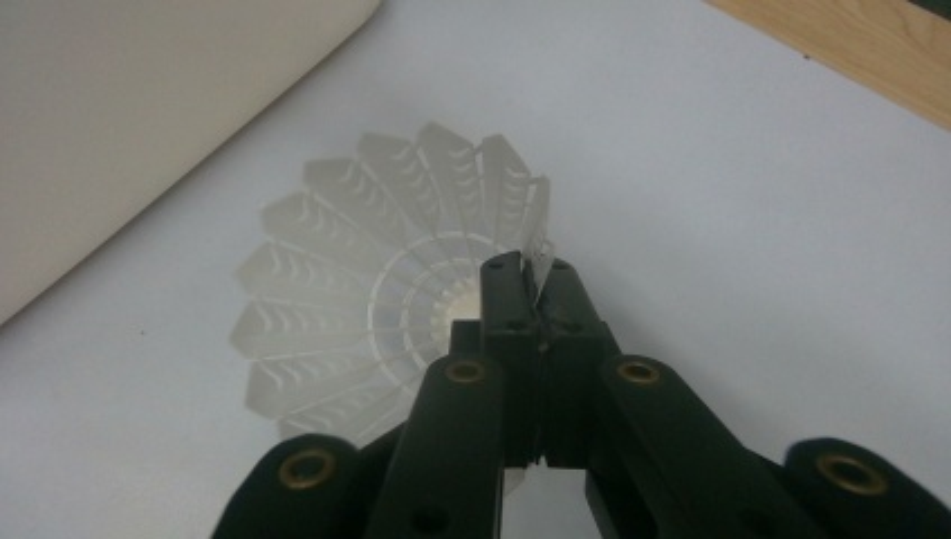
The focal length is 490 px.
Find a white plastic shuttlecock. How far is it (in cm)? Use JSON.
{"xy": [371, 304], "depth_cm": 16.4}
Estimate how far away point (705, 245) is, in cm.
17.9
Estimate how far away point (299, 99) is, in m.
0.197
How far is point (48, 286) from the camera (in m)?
0.157
